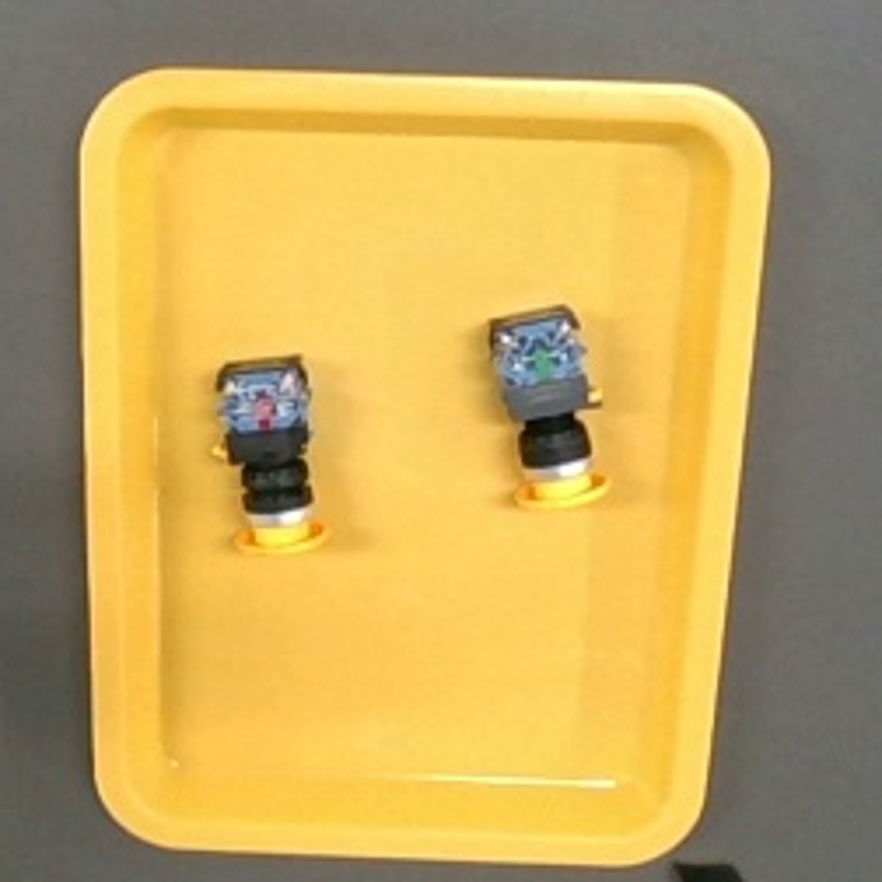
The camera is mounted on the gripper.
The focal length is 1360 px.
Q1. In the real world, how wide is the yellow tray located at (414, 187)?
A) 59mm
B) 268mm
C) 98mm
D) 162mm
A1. B) 268mm

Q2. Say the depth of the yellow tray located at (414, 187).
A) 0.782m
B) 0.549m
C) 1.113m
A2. B) 0.549m

